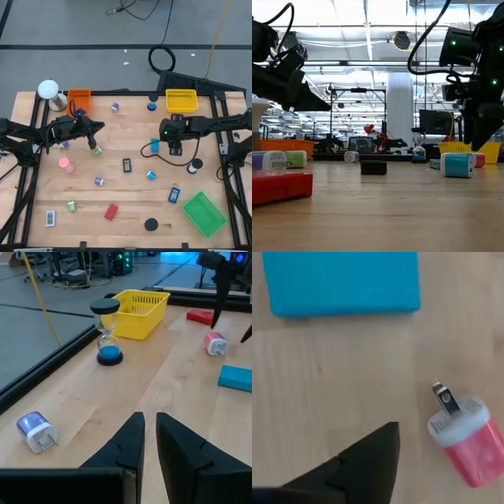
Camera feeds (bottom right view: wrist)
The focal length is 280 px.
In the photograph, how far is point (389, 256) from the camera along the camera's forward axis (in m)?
0.125

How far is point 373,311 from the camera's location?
0.126 meters

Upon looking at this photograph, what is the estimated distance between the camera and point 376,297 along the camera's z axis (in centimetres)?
12.5

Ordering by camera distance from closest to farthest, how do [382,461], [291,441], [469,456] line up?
1. [382,461]
2. [469,456]
3. [291,441]

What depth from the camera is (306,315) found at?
4.86 inches

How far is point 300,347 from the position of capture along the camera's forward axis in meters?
0.139

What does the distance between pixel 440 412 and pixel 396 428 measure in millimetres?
51

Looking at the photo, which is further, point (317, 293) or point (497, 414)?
point (497, 414)

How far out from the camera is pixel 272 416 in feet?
0.460

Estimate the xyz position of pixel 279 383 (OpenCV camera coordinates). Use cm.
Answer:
(-4.5, 0.3, 14.0)

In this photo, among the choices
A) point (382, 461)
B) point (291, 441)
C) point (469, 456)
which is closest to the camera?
point (382, 461)

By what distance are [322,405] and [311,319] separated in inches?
1.64

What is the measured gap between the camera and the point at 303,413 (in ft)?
0.465

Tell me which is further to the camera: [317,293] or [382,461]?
[317,293]

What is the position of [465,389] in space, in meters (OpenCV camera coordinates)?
(0.049, 0.007, 0.150)

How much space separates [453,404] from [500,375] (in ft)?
0.138

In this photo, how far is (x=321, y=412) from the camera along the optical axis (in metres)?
0.143

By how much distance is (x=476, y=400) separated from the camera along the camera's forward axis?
0.132 metres

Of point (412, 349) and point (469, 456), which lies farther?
point (412, 349)

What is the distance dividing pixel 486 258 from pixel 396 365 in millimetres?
78

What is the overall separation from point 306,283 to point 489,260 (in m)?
0.097

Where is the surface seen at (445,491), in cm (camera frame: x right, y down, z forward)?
(3.8, 6.6, 15.3)

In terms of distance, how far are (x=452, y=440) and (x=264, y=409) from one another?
3.48 inches
